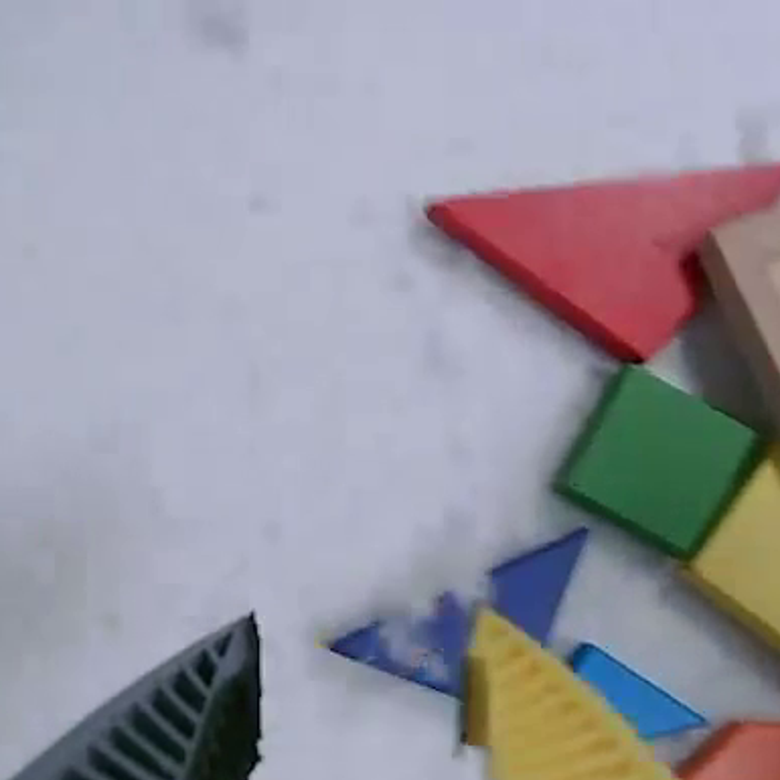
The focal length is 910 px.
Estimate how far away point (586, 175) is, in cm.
23.4
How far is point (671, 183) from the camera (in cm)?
22.4
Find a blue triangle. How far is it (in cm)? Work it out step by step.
Pixel: (645, 704)
Opposite edges: (571, 659), (679, 731)
Size in pixels = sqrt((679 - 571)^2 + (731 - 659)^2) = 130 px
Real size ≈ 3.0 cm
Depth = focal length * real size / size in pixels = 910 * 3.0 / 130 = 21.0 cm
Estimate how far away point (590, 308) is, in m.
0.22
